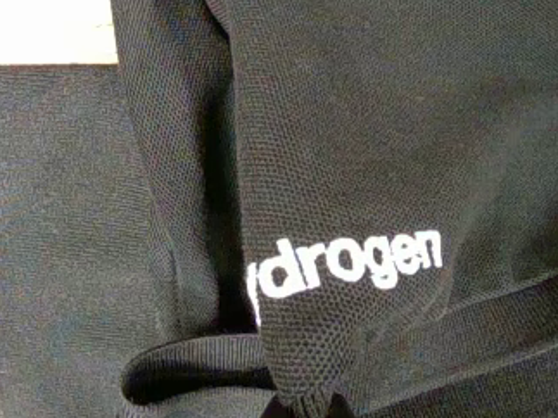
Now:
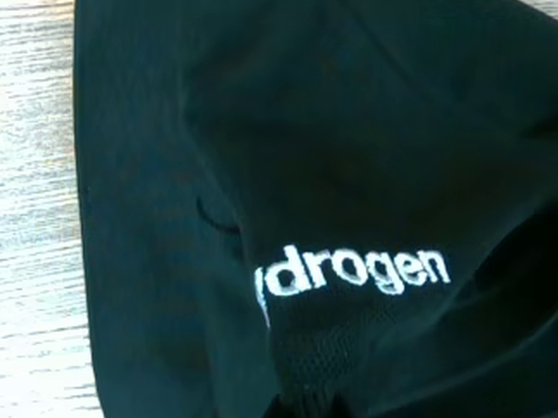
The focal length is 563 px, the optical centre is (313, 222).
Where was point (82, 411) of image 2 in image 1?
out of view
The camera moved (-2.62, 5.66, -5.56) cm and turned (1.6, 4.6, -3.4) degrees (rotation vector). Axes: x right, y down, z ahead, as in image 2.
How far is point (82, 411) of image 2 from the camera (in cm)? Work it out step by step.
In image 1: out of view, so can't triangulate
Depth ≈ 24.4 cm
